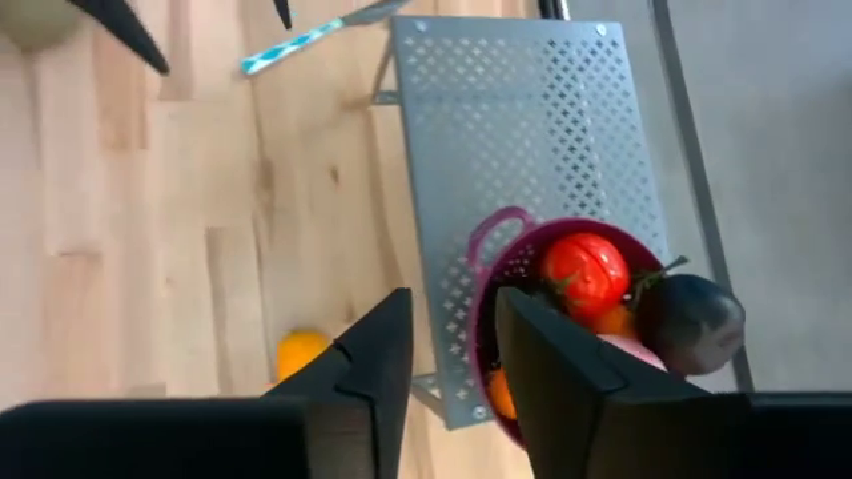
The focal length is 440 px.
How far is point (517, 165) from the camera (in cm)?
35.0
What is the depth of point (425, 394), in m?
0.373
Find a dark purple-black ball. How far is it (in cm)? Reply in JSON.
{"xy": [687, 323], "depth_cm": 23.6}
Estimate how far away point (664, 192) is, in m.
1.591
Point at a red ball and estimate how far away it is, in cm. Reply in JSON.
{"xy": [585, 270], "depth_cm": 26.3}
